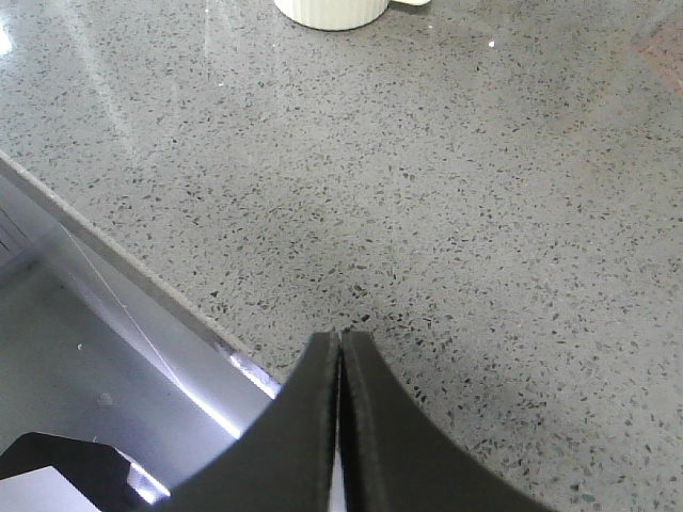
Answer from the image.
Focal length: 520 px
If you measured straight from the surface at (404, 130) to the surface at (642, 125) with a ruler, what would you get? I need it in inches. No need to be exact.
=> 5 in
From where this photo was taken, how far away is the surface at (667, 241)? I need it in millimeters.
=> 249 mm
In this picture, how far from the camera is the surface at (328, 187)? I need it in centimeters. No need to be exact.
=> 26 cm
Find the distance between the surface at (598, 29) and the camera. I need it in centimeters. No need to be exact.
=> 33 cm
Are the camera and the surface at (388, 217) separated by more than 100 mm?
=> yes
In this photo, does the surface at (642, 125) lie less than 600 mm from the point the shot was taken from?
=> yes
